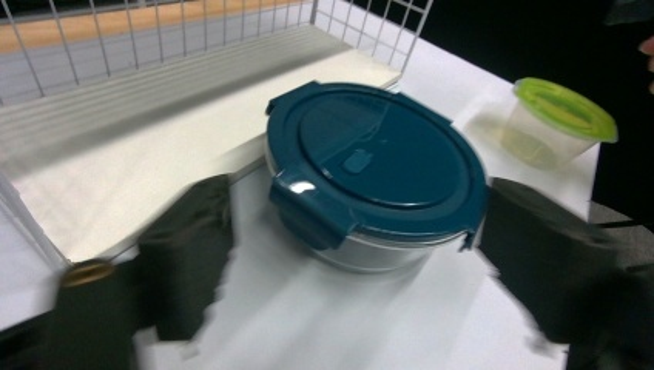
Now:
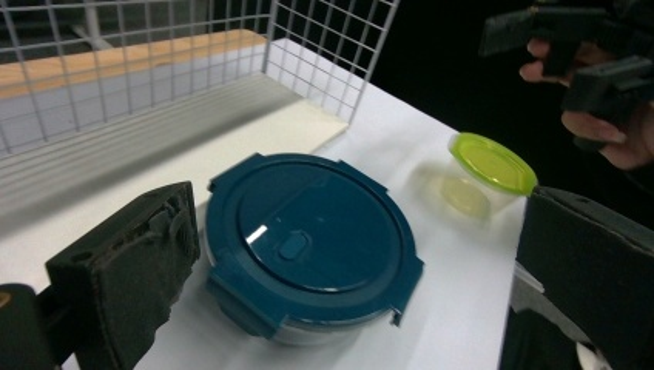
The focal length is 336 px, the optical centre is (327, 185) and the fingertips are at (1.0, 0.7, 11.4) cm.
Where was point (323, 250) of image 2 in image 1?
[387, 168]
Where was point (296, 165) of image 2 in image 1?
[356, 94]
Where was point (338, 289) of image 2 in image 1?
[405, 204]
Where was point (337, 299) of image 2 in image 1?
[404, 214]
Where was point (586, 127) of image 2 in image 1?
out of view
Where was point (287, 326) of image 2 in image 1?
[354, 237]
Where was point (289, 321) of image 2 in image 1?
[356, 230]
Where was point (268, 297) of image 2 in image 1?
[333, 205]
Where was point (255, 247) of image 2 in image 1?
[317, 160]
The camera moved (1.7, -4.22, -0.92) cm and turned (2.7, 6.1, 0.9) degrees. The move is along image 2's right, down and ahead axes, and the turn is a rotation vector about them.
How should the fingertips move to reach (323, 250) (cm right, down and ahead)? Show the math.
In image 1: (387, 168)
Lens distortion: small
With the camera's turn undone = (387, 168) rotated by (-2.7, -6.1, -0.9) degrees = (350, 183)
Parallax in y = 183 - 250 = -67 px
Pixels from centre = 183 - 185 = -2 px
Depth = (focal length · move down - pixels from centre · move ahead) / parallax = (336 · (-4.22) - (-2) · (-0.92)) / (-67) = (-1417.92 - 1.84) / (-67) = -1419.76 / (-67) = 21.2 cm
Right of the camera = (x - centre x) · depth / focal length = (323 - 327) · 21.2 / 336 = -0.3 cm
Down from the camera = (y - centre y) · depth / focal length = (250 - 185) · 21.2 / 336 = 4.1 cm
From the fingertips = (right, down, depth) - fingertips = (-0.3, 4.1, 21.2) - (1.0, 0.7, 11.4) = (-1.3, 3.4, 9.8) cm
Would the fingertips close on that exact spot? no
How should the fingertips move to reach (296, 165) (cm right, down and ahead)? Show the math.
In image 1: (356, 94)
Lens distortion: small
With the camera's turn undone = (356, 94) rotated by (-2.7, -6.1, -0.9) degrees = (319, 111)
Parallax in y = 111 - 165 = -54 px
Pixels from centre = 111 - 185 = -74 px
Depth = (focal length · move down - pixels from centre · move ahead) / parallax = (336 · (-4.22) - (-74) · (-0.92)) / (-54) = (-1417.92 - 68.08) / (-54) = -1486 / (-54) = 27.5 cm
Right of the camera = (x - centre x) · depth / focal length = (296 - 327) · 27.5 / 336 = -2.5 cm
Down from the camera = (y - centre y) · depth / focal length = (165 - 185) · 27.5 / 336 = -1.6 cm
From the fingertips = (right, down, depth) - fingertips = (-2.5, -1.6, 27.5) - (1.0, 0.7, 11.4) = (-3.5, -2.3, 16.1) cm
Would the fingertips close on that exact spot? no
